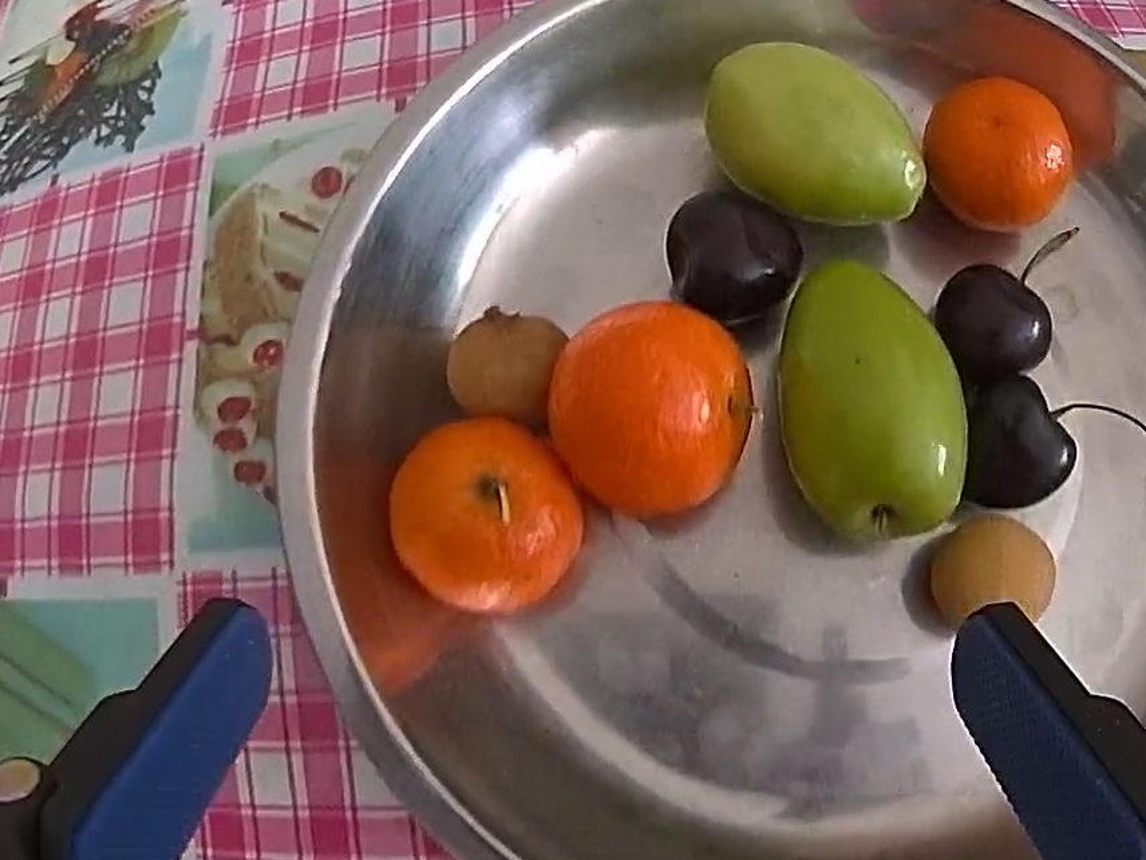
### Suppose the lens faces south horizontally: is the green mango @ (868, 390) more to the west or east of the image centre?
west

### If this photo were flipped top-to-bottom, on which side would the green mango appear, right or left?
right

